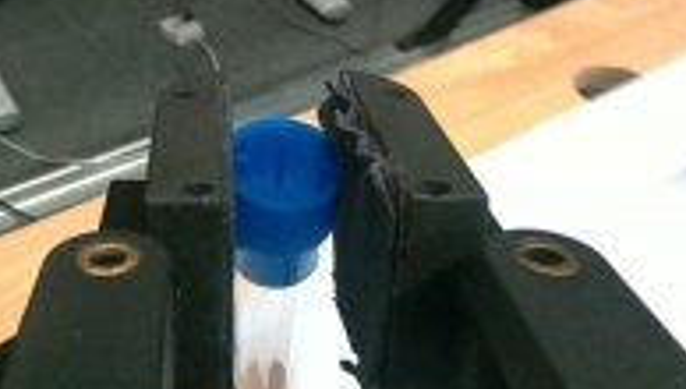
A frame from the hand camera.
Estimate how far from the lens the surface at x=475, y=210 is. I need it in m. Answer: around 0.08 m
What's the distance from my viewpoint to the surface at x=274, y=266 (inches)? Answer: around 4 in
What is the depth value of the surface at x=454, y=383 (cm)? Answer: around 8 cm
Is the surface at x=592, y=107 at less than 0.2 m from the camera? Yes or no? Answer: no
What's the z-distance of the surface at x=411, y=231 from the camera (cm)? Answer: around 8 cm
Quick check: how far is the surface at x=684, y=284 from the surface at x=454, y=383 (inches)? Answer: around 12 in
